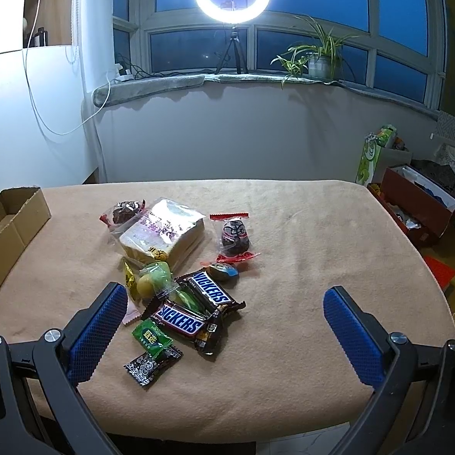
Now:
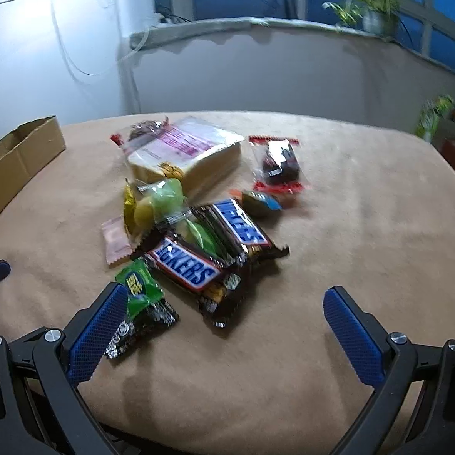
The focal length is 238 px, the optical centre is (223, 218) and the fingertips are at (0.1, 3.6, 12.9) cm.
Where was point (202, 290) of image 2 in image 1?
[195, 335]
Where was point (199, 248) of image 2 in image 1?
[188, 309]
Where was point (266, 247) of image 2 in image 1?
[230, 303]
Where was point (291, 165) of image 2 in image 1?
[243, 239]
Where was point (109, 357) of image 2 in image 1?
[141, 384]
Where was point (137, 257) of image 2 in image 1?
[146, 318]
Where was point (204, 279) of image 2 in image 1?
[195, 328]
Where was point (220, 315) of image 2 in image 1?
[208, 348]
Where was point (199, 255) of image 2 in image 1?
[189, 313]
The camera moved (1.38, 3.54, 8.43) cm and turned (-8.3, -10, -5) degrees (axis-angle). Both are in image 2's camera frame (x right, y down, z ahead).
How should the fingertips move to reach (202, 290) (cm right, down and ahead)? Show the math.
In image 1: (195, 335)
Lens distortion: too large to triangulate
Depth ≈ 12.8 cm
Right of the camera = (x − centre x) × depth ÷ focal length = (202 − 223) × 12.8 ÷ 238 = -1.1 cm
Down from the camera = (y − centre y) × depth ÷ focal length = (290 − 218) × 12.8 ÷ 238 = 3.9 cm
Offset = (right, down, depth) − fingertips = (-1.1, 3.9, 12.8) − (0.1, 3.6, 12.9) = (-1.2, 0.3, -0.1) cm
Between the fingers? yes
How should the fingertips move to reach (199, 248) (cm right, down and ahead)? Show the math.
In image 1: (188, 309)
Lens distortion: too large to triangulate
Depth ≈ 14.6 cm
Right of the camera = (x − centre x) × depth ÷ focal length = (199 − 223) × 14.6 ÷ 238 = -1.5 cm
Down from the camera = (y − centre y) × depth ÷ focal length = (248 − 218) × 14.6 ÷ 238 = 1.8 cm
Offset = (right, down, depth) − fingertips = (-1.5, 1.8, 14.6) − (0.1, 3.6, 12.9) = (-1.6, -1.8, 1.7) cm
Between the fingers? no
